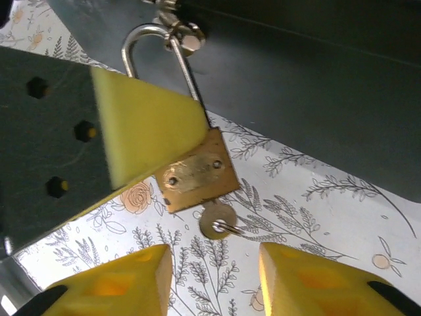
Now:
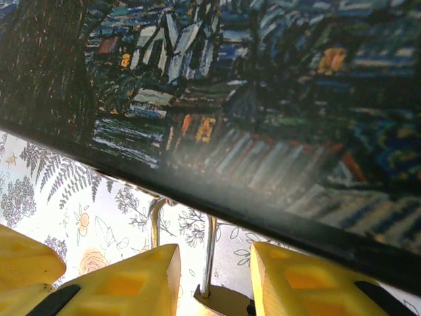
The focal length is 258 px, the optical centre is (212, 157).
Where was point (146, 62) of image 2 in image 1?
out of view
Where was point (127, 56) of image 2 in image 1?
out of view
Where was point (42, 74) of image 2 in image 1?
out of view
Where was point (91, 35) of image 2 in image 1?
out of view
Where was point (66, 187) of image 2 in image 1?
hidden
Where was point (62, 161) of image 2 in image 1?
hidden
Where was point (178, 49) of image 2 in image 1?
out of view
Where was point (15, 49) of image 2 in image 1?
out of view
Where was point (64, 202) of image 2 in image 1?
hidden
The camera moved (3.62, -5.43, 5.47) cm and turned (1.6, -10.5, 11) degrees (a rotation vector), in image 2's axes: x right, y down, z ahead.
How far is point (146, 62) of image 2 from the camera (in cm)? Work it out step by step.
Same point in image 1: out of view, so can't triangulate
Depth ≈ 5.8 cm
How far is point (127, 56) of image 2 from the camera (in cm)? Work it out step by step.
Same point in image 1: out of view, so can't triangulate
Depth ≈ 6.2 cm
